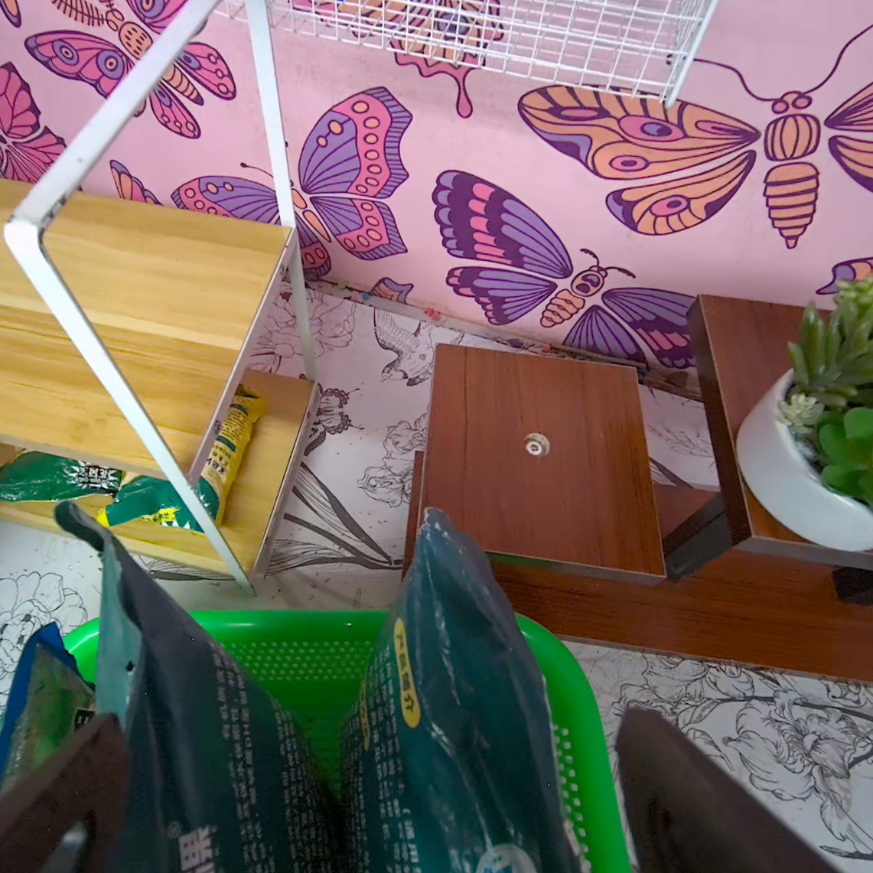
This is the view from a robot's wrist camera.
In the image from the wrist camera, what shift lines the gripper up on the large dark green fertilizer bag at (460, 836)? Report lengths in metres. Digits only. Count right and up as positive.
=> (0.023, -0.064)
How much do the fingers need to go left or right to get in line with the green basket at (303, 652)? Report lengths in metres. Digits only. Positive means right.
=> -0.053
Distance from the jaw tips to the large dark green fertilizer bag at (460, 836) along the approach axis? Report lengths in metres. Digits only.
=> 0.020
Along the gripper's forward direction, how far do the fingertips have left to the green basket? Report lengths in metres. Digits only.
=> 0.206
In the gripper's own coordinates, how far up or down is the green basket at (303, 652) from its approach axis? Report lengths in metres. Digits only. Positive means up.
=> -0.196
